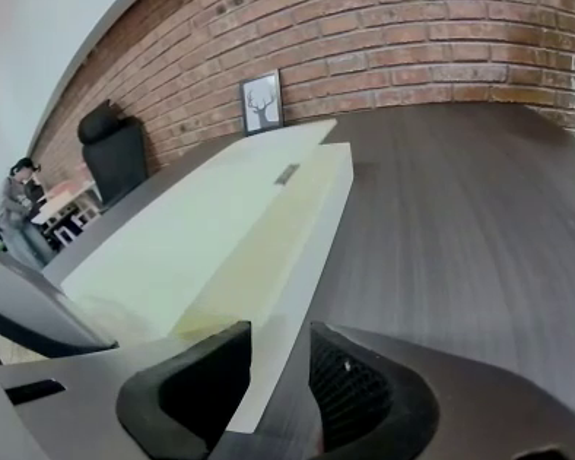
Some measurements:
Give me the depth of pixel [380, 98]. -> 0.568 metres
Along the camera's optical axis, how much farther is pixel [332, 126] than pixel [308, 230]? -> 0.397 metres
How far back from the lens is pixel [425, 111]? -> 0.472 metres
Say the depth of pixel [349, 110]. -> 0.622 metres
If you measured from the camera, would pixel [432, 289] or pixel [429, 327] be closer? -> pixel [429, 327]
What's the distance between pixel [425, 111] and pixel [349, 110]? -> 0.232 metres
Let me check the distance from pixel [432, 289] to pixel [429, 327]. -> 0.033 metres
Tell me the distance between pixel [308, 230] and pixel [380, 98]. -> 0.626 metres
